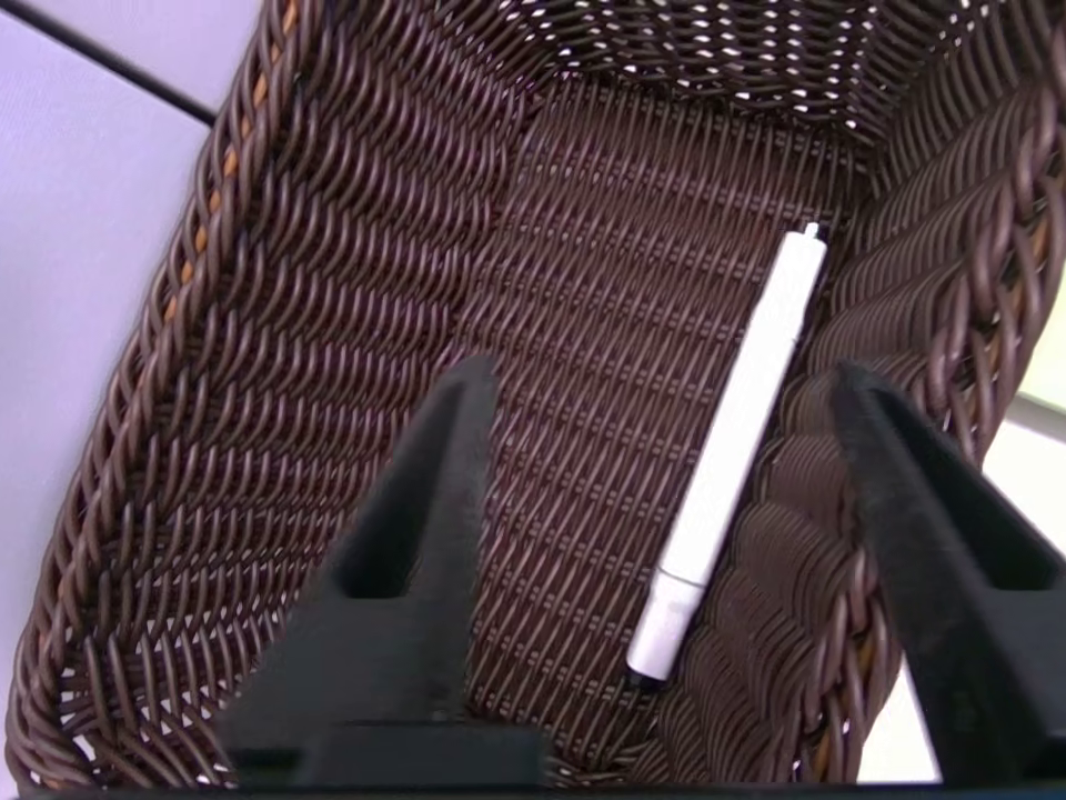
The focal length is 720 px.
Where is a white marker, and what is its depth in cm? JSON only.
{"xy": [733, 443], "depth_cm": 23.6}
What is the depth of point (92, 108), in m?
0.165
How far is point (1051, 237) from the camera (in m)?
0.136
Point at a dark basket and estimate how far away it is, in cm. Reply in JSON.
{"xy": [262, 368], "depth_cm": 21.3}
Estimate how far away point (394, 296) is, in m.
0.247
